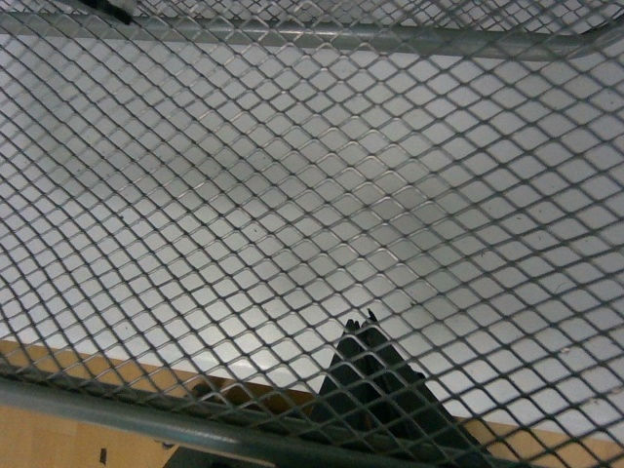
Give the depth of the spot at x=375, y=406 relative to the camera.
7.6 centimetres
Can you measure the spot at x=422, y=424 to the spot at x=127, y=401?
5.4 centimetres
Check whether the distance from the camera to the spot at x=127, y=401 is below 3 centimetres. (yes/no)
no
quick q: the spot at x=417, y=397 under 4 centimetres from the cam? (yes/no)
no
